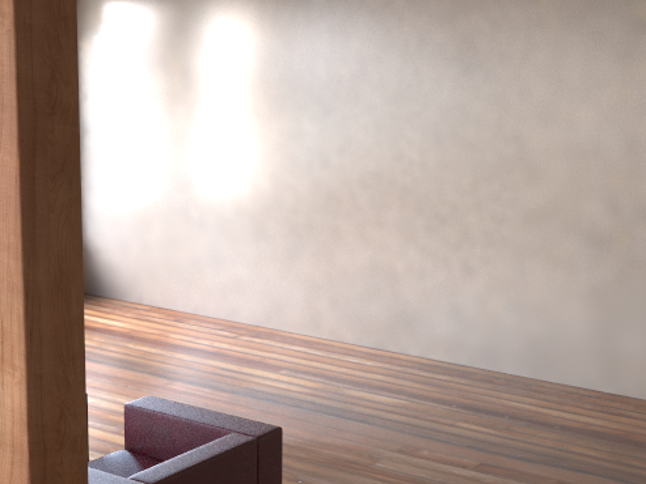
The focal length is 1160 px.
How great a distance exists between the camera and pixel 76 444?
4.68 m

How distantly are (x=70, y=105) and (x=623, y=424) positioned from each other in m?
4.49

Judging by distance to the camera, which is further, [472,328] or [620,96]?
[472,328]

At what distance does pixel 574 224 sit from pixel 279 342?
2.66 m

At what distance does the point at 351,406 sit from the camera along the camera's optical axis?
779 centimetres

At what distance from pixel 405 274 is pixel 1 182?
4967 millimetres

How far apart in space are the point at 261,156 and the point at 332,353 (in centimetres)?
177

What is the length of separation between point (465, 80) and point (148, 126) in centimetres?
317

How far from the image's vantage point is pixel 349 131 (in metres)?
9.09

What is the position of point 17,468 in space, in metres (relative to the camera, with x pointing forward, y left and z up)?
(4.54, 1.15, -0.86)

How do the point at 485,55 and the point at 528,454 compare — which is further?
the point at 485,55

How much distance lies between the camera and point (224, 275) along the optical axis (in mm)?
10040

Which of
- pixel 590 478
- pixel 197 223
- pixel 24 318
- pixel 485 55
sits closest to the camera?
pixel 24 318

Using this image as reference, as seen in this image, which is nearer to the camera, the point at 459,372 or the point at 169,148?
the point at 459,372

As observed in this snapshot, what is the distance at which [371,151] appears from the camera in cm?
900

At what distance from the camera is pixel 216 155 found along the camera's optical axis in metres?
9.90

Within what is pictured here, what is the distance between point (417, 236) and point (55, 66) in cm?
483

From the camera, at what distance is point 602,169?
25.9ft

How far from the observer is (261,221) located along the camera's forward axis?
9728 mm

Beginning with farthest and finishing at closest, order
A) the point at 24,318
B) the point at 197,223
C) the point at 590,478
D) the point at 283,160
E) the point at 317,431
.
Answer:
the point at 197,223 → the point at 283,160 → the point at 317,431 → the point at 590,478 → the point at 24,318

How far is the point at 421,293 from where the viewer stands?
890cm

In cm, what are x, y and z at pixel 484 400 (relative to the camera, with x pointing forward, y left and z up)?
(791, -111, -110)

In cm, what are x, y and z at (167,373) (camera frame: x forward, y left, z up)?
(852, 111, -95)
